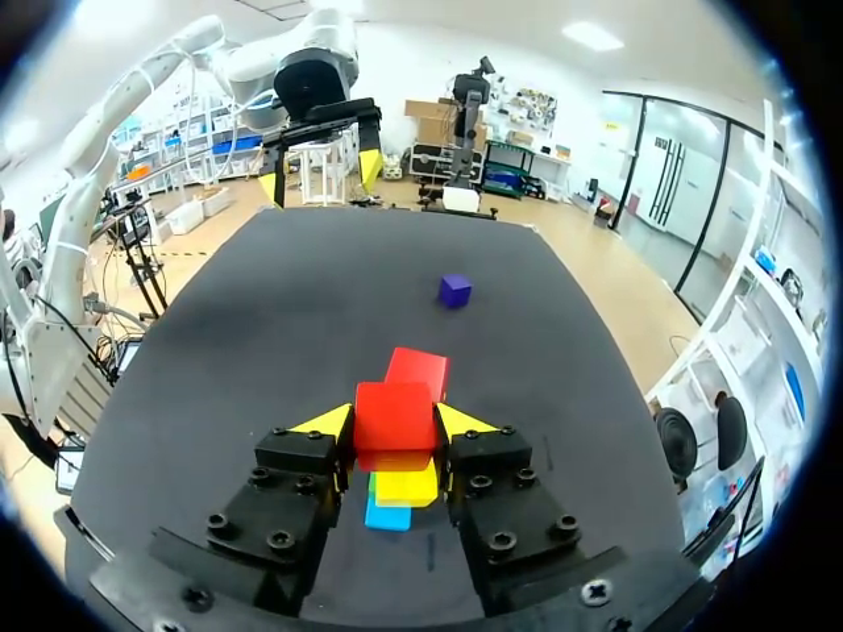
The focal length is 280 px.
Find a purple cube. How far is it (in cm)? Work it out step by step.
Pixel: (455, 290)
Edge pixels: (455, 274), (455, 307)
Apparent size = 307 - 274 = 33 px
True size: about 4.4 cm
Distance = focal length * true size / apparent size = 280 * 4.4 / 33 = 37.3 cm
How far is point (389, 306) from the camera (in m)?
0.35
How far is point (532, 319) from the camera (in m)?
0.36
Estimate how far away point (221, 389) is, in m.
0.23
